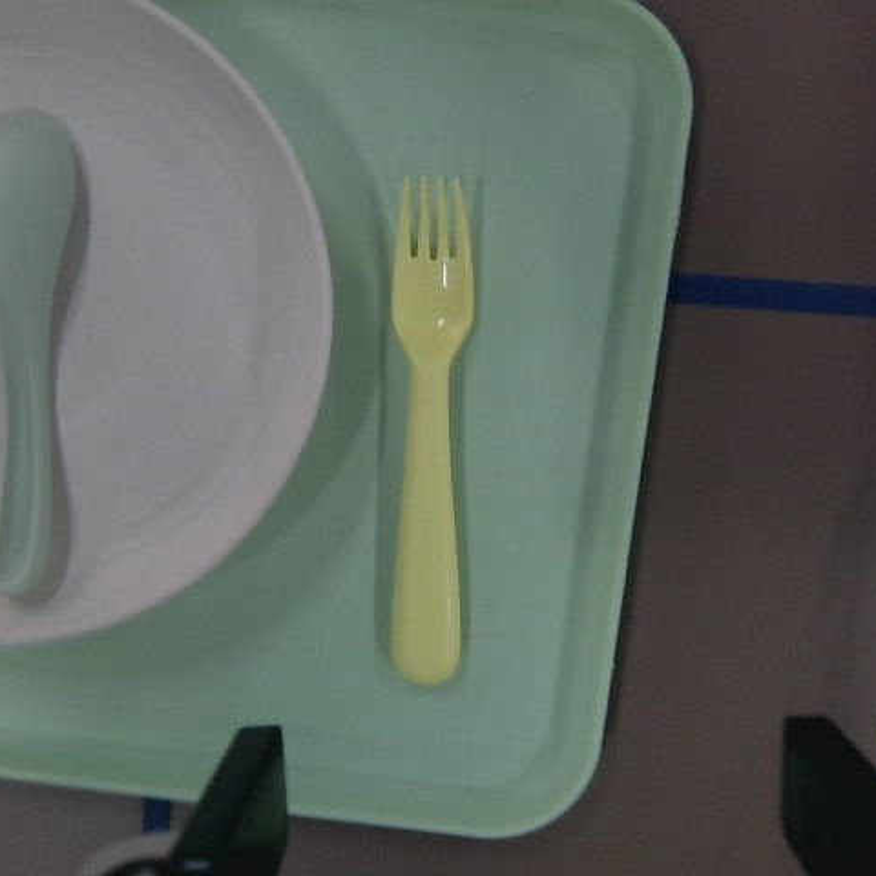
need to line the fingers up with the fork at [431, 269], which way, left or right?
Left for the fork at [431, 269].
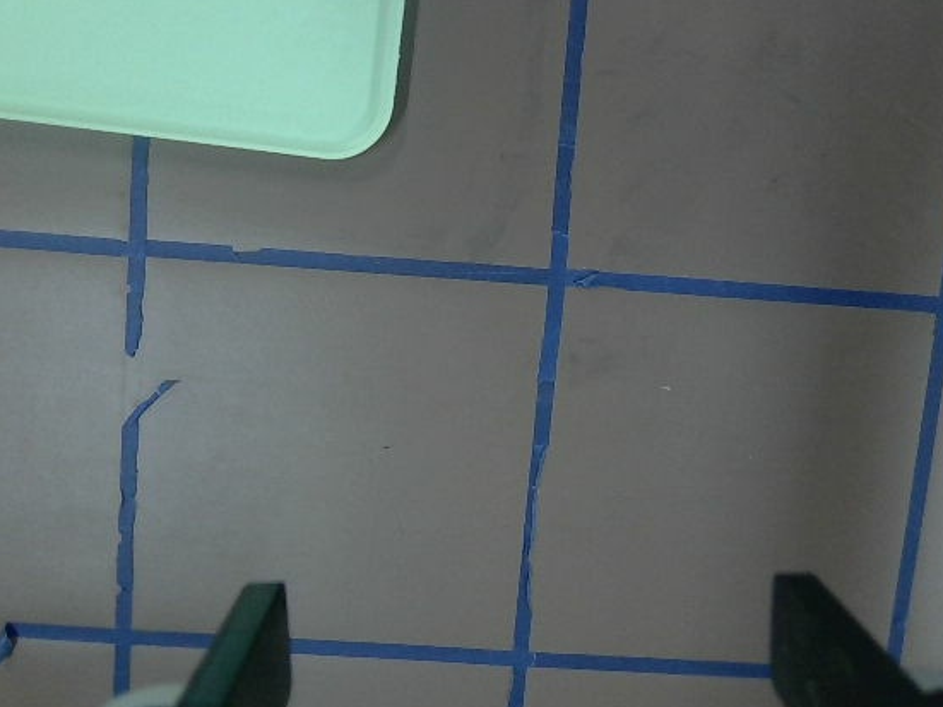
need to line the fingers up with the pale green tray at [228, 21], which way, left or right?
Left for the pale green tray at [228, 21].
